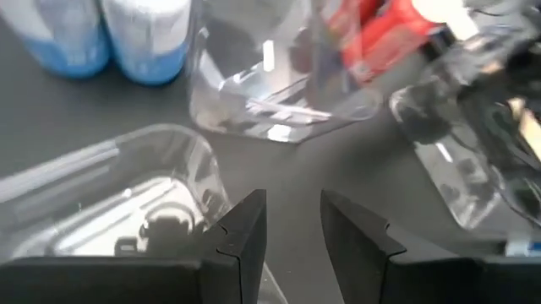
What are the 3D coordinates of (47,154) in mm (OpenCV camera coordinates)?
(-197, -1, 237)

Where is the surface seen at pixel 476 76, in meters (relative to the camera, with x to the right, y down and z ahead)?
(0.243, -0.094, 0.324)

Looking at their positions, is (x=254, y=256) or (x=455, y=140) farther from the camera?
(x=455, y=140)

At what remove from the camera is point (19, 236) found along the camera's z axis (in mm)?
216

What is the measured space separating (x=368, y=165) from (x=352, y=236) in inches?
11.83

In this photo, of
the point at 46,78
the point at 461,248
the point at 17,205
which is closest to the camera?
the point at 17,205

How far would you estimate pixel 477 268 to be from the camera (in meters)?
0.035

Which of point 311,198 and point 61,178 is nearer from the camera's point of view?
point 61,178

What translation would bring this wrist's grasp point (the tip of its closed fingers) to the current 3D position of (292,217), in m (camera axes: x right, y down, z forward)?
(0.012, 0.050, 0.192)

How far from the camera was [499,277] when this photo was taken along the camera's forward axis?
3.4 centimetres

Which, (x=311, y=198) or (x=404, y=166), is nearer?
(x=311, y=198)

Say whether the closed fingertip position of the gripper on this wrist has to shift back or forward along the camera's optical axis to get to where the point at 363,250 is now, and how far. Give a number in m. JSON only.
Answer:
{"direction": "back", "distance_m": 0.043}

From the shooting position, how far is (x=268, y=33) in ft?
1.153

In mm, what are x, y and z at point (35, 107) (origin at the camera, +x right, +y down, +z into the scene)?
(-212, -42, 243)

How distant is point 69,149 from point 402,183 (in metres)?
0.382

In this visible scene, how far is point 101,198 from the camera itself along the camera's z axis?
0.242 metres

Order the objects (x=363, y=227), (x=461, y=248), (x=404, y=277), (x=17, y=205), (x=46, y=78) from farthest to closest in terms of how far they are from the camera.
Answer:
(x=461, y=248) → (x=46, y=78) → (x=17, y=205) → (x=363, y=227) → (x=404, y=277)

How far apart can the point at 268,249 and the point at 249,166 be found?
0.089 m

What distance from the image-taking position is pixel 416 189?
1.230ft

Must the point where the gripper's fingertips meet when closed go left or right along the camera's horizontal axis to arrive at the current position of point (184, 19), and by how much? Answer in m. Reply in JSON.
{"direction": "left", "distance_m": 0.078}

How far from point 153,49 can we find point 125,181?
0.399ft

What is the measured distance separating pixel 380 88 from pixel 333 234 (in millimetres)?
361

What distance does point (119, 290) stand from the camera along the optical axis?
1.37 inches

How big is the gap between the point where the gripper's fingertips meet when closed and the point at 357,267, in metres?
0.041

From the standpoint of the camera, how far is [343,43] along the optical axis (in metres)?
0.335

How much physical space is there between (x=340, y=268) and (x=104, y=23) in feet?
0.818

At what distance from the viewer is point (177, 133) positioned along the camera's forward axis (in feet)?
0.917
